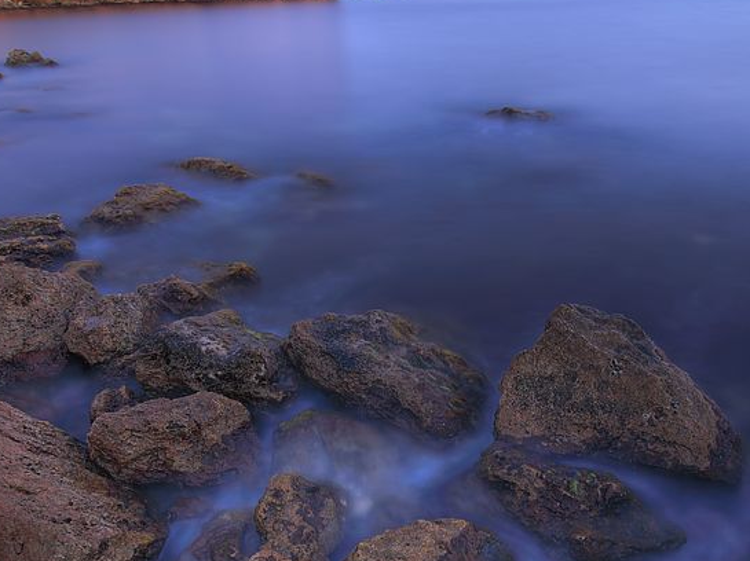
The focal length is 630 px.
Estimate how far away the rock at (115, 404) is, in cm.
514.5
